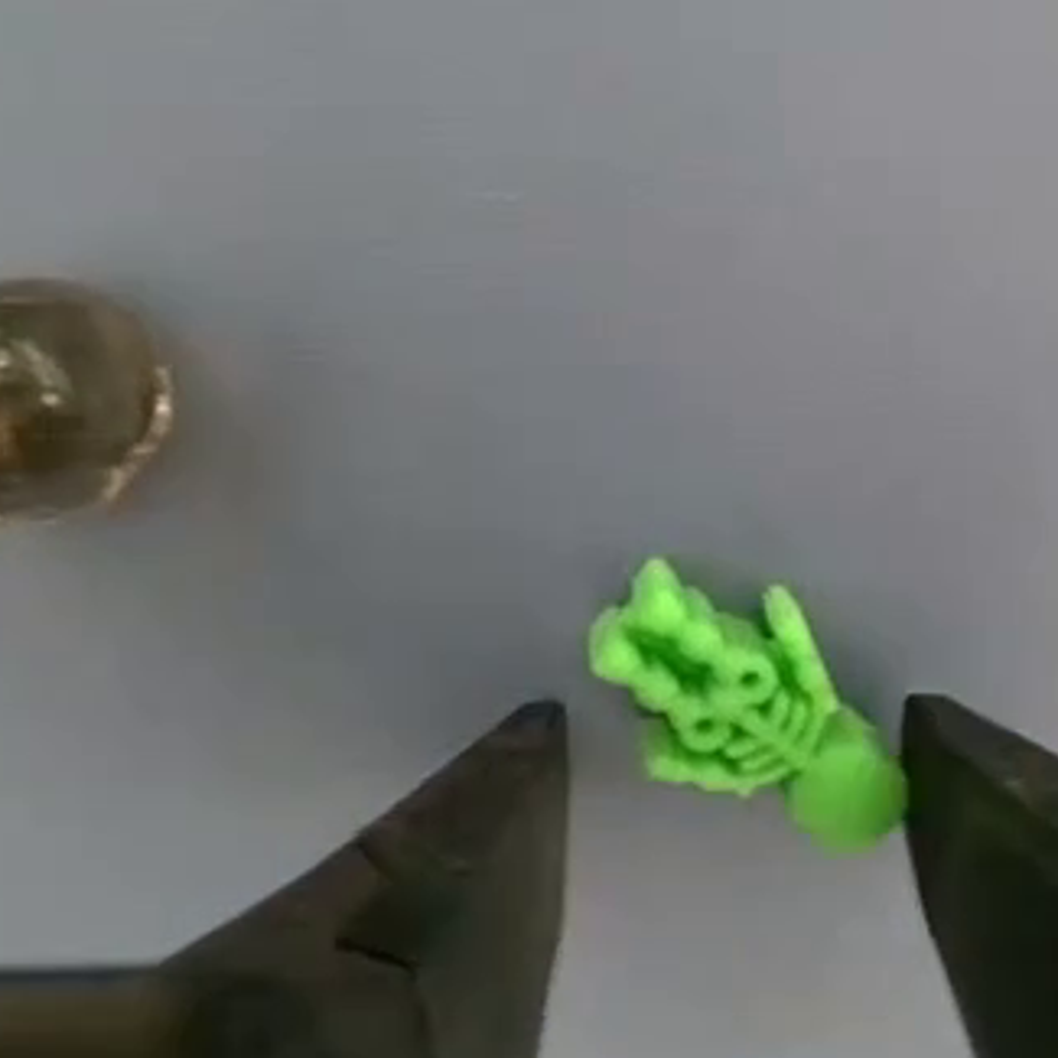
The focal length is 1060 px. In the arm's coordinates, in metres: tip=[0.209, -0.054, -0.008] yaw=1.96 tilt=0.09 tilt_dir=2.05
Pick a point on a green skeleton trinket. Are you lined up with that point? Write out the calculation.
Green skeleton trinket: at (734, 708)
Spot straight below the gripper: (728, 758)
Error right in the image ≈ -0.002 m
Error up in the image ≈ 0.011 m
Image right, in the arm's axes = (cos(yaw), sin(yaw)) = (cos(1.96), sin(1.96)) = (-0.379, 0.925)
Image up, in the arm's axes = (-sin(yaw), cos(yaw)) = (-0.925, -0.379)
Move = error right × image right + error up × image up = -0.002 × (-0.379, 0.925) + 0.011 × (-0.925, -0.379) = (-0.009, -0.006) m
New position = tip + move = (0.209, -0.054) + (-0.009, -0.006) = (0.200, -0.060) m
Distance to move = √((-0.009)² + (-0.006)²) = 0.011 m
Lined up (within 0.02 m)? 0.011 < 0.02, so yes
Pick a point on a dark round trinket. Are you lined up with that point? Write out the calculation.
Dark round trinket: at (24, 395)
Spot straight below the gripper: (728, 758)
Error right in the image ≈ -0.058 m
Error up in the image ≈ 0.040 m
Image right, in the arm's axes = (cos(yaw), sin(yaw)) = (cos(1.96), sin(1.96)) = (-0.379, 0.925)
Image up, in the arm's axes = (-sin(yaw), cos(yaw)) = (-0.925, -0.379)
Move = error right × image right + error up × image up = -0.058 × (-0.379, 0.925) + 0.040 × (-0.925, -0.379) = (-0.015, -0.069) m
New position = tip + move = (0.209, -0.054) + (-0.015, -0.069) = (0.194, -0.123) m
Distance to move = √((-0.015)² + (-0.069)²) = 0.071 m
Lined up (within 0.02 m)? 0.071 ≥ 0.02, so no
